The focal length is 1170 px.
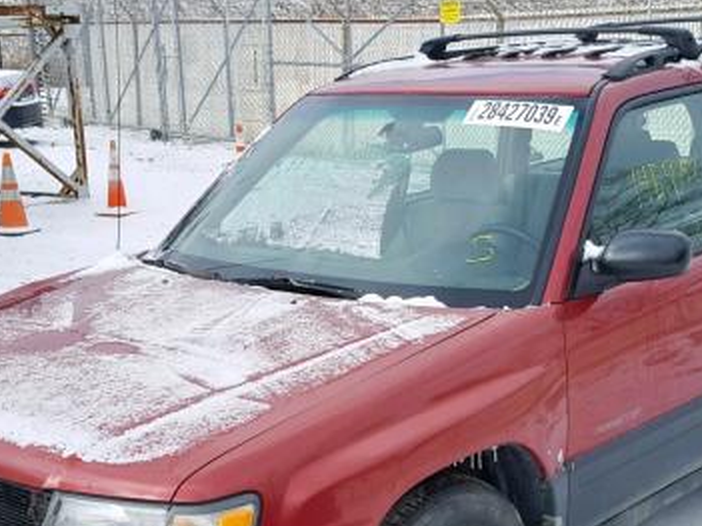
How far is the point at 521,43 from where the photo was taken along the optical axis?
478 centimetres

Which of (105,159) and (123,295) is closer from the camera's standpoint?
(123,295)

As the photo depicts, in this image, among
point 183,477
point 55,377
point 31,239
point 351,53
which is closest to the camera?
point 183,477

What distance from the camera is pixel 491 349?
118 inches

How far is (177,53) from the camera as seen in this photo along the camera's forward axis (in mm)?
19180

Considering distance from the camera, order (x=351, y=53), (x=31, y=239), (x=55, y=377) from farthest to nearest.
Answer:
1. (x=351, y=53)
2. (x=31, y=239)
3. (x=55, y=377)

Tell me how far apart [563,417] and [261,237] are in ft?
4.02

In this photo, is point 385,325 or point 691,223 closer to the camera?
point 385,325

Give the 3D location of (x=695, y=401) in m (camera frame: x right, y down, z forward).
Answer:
(1.10, 0.44, 3.69)

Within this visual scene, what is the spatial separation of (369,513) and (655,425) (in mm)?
1278

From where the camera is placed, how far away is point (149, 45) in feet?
67.0

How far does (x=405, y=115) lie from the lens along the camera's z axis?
3.93m

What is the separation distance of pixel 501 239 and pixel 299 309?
62 centimetres

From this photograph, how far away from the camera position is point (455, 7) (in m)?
14.3

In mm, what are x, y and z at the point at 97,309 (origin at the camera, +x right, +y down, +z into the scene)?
(-761, 139, 3517)

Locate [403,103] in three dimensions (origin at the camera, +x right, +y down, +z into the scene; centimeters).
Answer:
(17, -53, 396)

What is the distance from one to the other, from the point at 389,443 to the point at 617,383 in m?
0.96

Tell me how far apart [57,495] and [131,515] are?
0.18m

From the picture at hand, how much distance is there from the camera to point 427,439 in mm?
2764

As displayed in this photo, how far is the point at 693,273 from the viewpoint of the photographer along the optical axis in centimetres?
366

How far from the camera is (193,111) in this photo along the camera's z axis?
19.8 metres

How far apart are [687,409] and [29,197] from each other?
34.8 ft

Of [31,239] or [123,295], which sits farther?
[31,239]
